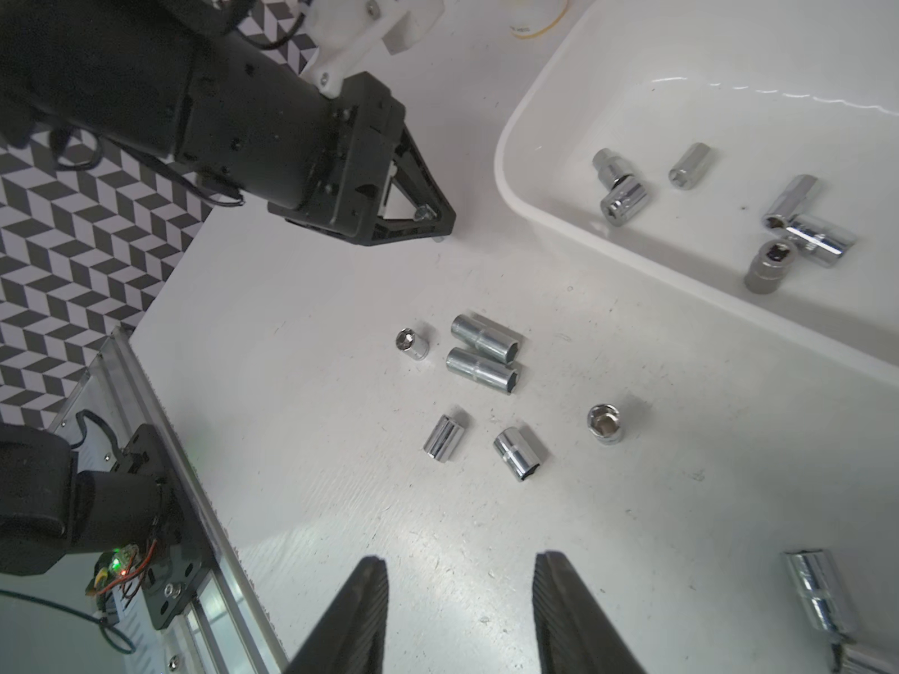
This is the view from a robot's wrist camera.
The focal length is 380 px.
jaw tips to the small socket at pixel x=691, y=167 forward along the tool axis (metres): 0.179
the short socket at pixel x=773, y=260 sideways correction (metres; positive means left): -0.163
fingers to the short socket at pixel x=773, y=260 forward along the tool axis (metres): 0.121
